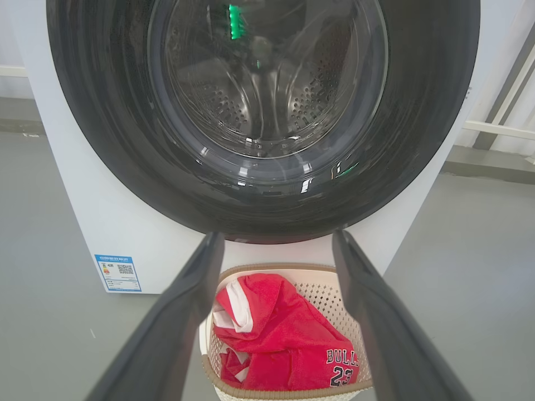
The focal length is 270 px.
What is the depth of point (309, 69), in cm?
37.5
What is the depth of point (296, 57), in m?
0.367
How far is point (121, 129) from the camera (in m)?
0.351
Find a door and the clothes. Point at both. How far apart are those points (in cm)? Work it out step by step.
Door: pixel (422, 111), depth ≈ 35.4 cm
Clothes: pixel (283, 335), depth ≈ 47.6 cm
Gap across the image ≈ 39.4 cm
Depth gap = 47.6 − 35.4 = 12.2 cm
Distance = √(gap across the image² + depth gap²) = √(39.4² + 12.2²) = 41.2 cm
